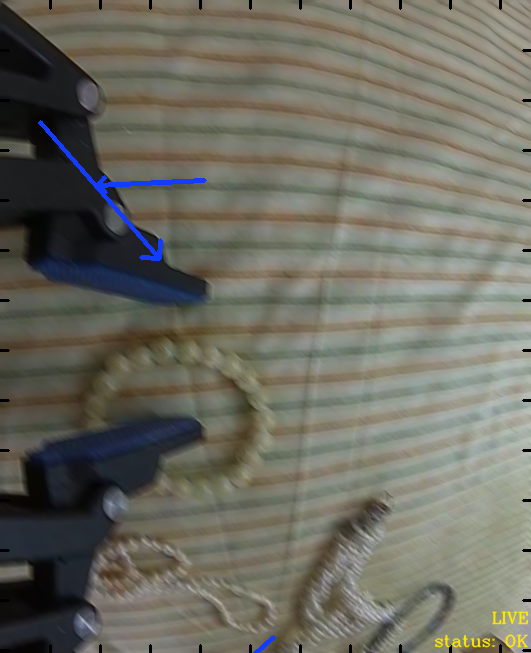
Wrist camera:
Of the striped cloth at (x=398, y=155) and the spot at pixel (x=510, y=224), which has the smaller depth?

the striped cloth at (x=398, y=155)

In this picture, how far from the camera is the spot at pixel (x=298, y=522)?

15.0 cm

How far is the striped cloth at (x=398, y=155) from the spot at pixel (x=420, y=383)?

9.0 cm

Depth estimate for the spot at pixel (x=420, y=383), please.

15.7 cm

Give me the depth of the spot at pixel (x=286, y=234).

13.0 cm

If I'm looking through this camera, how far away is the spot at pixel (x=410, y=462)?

16.3 cm

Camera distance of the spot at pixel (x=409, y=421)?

15.9 cm

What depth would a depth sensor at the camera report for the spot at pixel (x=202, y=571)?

14.2 cm

